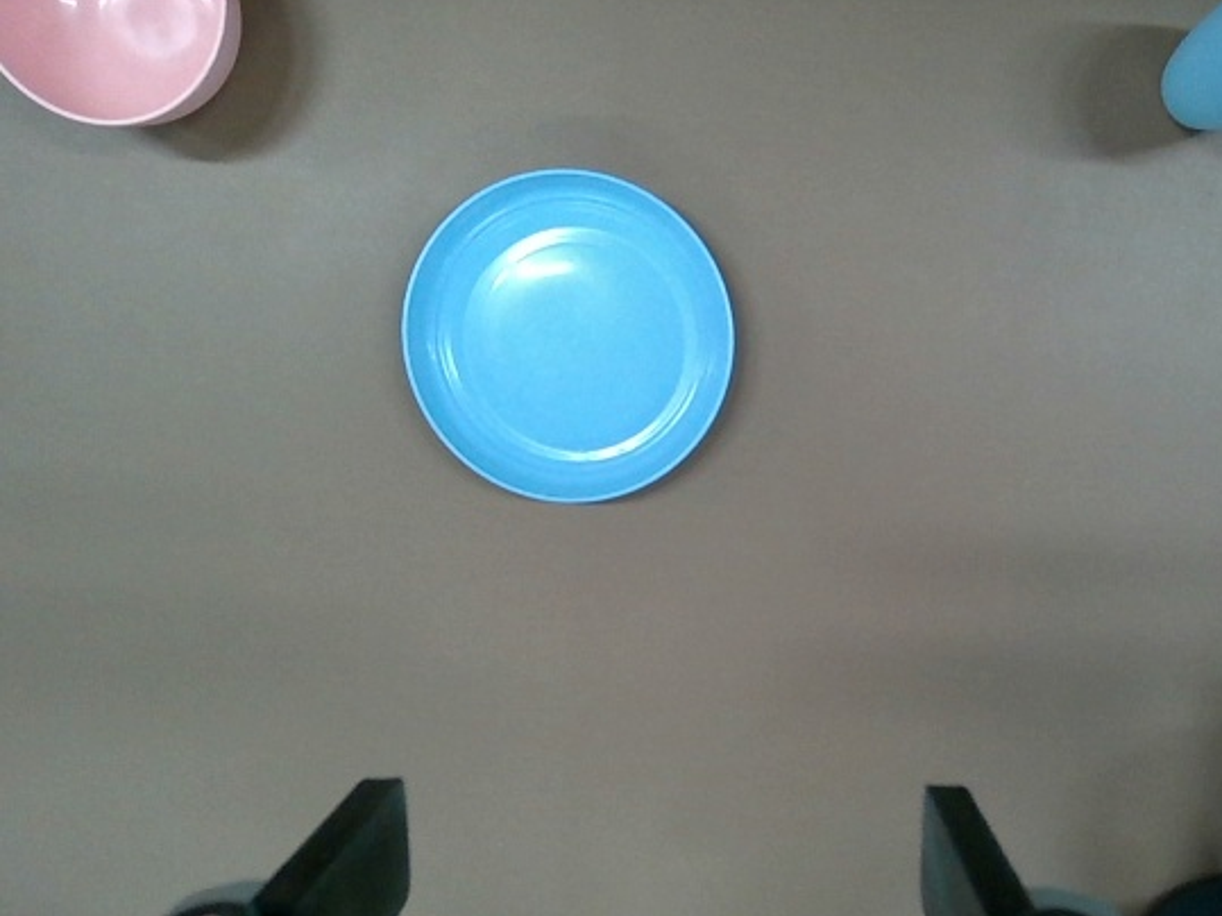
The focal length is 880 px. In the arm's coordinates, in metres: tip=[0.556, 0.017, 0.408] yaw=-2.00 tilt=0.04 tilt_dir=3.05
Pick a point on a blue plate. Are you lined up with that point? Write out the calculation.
Blue plate: pixel (567, 307)
Spot straight below the gripper: (700, 484)
Error right in the picture: about -0.080 m
Error up in the picture: about 0.113 m
Picture right, in the arm's axes = (cos(yaw), sin(yaw)) = (cos(-2.00), sin(-2.00)) = (-0.416, -0.909)
Picture up, in the arm's axes = (-sin(yaw), cos(yaw)) = (0.909, -0.416)
Move = error right * picture right + error up * picture up = -0.080 * (-0.416, -0.909) + 0.113 * (0.909, -0.416) = (0.136, 0.026) m
Target = tip + move = (0.556, 0.017) + (0.136, 0.026) = (0.692, 0.043) m
Length of the move = sqrt(0.136^2 + 0.026^2) = 0.138 m
Lined up (within 0.02 m)? 0.138 >= 0.02, so no
